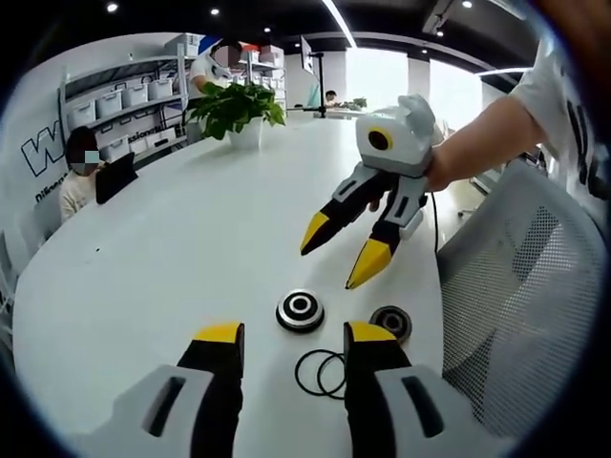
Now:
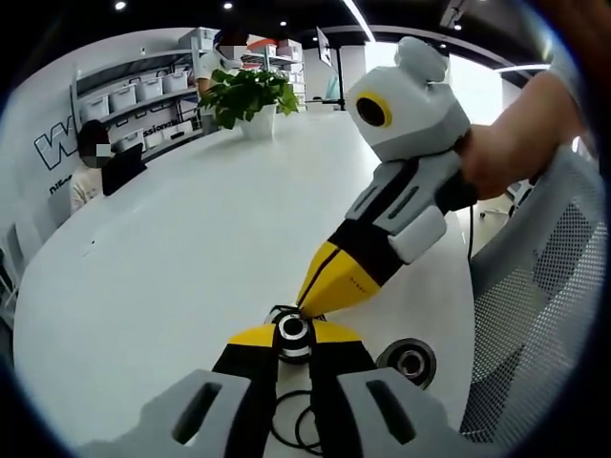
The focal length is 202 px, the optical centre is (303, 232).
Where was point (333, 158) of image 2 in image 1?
[318, 169]
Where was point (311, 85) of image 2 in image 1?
[292, 91]
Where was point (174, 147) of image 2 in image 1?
[160, 155]
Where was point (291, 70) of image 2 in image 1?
[273, 76]
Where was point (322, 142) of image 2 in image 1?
[307, 153]
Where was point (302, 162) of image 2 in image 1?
[291, 173]
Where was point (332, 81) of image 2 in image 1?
[314, 89]
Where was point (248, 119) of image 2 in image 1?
[238, 131]
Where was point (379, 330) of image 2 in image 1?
[367, 301]
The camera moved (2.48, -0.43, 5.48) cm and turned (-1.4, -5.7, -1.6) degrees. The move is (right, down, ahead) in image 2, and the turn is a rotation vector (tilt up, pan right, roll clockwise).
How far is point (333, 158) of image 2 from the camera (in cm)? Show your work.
In image 1: (318, 169)
Lens distortion: small
Corrected for the turn = (318, 169) rotated by (1.4, 5.7, 1.6) degrees = (340, 163)
Disparity in x = 340 - 333 = 7 px, too small to triangulate
Depth by eye ≈ 43.0 cm
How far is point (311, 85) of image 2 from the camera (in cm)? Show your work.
In image 1: (292, 91)
Lens distortion: too large to triangulate
Depth by eye ≈ 388.8 cm
